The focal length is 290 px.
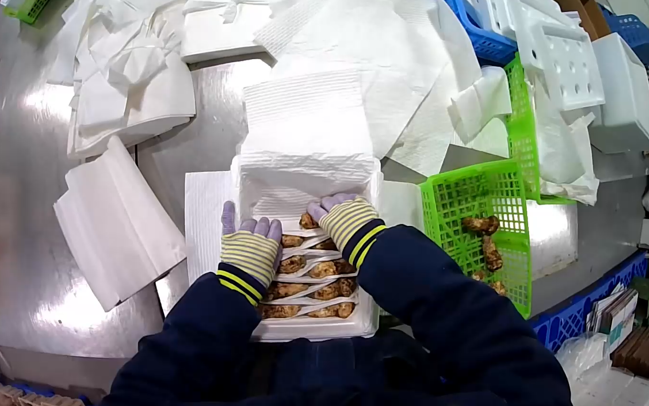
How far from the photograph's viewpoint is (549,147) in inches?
17.63

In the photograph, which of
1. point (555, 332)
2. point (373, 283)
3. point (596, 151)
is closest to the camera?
point (373, 283)

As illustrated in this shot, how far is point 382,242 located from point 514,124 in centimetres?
45.3

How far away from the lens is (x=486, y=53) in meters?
0.55

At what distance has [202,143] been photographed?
1.653 feet

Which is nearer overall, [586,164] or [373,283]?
[373,283]

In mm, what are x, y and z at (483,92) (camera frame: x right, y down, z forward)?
(325, -236, 515)

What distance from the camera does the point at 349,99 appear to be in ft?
1.59

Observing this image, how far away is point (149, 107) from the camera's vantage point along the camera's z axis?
445 mm

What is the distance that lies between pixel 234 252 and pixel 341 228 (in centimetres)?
15.6

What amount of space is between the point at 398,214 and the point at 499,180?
9.58 inches

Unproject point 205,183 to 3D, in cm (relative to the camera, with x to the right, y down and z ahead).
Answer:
(-21.7, -3.8, 50.4)

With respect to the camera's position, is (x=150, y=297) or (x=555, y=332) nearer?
(x=150, y=297)

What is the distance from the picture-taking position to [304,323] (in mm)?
470

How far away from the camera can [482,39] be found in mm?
508

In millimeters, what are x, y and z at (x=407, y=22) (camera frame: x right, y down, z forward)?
(171, -393, 528)

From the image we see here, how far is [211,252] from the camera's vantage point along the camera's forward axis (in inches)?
19.87

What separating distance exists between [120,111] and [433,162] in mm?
607

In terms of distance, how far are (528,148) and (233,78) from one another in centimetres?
61.4

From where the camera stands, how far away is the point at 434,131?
0.55 m

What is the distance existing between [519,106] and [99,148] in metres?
0.90

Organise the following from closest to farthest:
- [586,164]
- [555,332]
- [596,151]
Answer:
[586,164] → [596,151] → [555,332]

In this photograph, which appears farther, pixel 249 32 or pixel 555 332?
pixel 555 332
